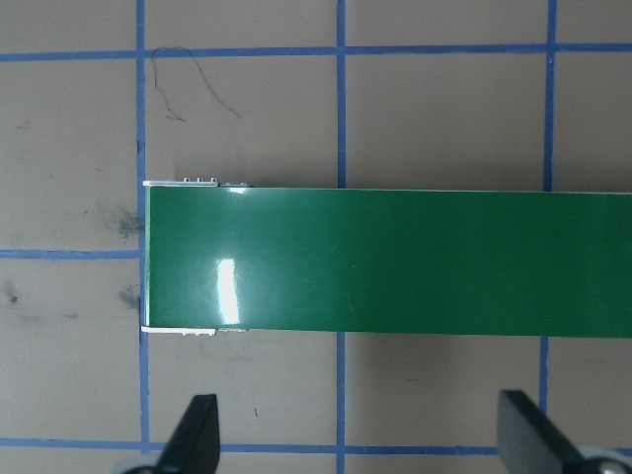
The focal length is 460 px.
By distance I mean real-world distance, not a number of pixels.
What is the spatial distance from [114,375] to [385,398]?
33.3 cm

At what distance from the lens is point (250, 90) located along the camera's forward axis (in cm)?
54.6

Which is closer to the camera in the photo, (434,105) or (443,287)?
(443,287)

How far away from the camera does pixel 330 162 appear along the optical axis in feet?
1.789

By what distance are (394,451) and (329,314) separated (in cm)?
20.8

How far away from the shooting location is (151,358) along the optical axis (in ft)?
1.832

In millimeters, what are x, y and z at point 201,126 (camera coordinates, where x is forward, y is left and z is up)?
(549, 144, 129)

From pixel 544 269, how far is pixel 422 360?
17.6 cm

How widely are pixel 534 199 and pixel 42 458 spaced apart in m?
0.657

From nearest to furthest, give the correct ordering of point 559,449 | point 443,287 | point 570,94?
point 559,449, point 443,287, point 570,94

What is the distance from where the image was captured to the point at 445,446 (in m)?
0.549

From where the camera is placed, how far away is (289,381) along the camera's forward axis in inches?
21.78

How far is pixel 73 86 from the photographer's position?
553 millimetres

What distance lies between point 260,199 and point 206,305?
125 mm

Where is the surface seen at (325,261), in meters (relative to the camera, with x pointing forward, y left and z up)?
(0.479, -0.004, -0.028)

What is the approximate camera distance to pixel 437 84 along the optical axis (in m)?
0.538

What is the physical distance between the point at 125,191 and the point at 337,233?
0.270 meters

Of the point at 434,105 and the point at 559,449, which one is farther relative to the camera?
the point at 434,105

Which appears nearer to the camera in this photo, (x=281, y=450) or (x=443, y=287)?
(x=443, y=287)

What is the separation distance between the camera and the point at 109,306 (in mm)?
559

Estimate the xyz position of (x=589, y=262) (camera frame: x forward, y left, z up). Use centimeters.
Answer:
(47.1, -27.7, -2.9)

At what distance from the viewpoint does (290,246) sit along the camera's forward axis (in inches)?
18.90

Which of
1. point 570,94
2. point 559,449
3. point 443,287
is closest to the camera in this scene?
point 559,449
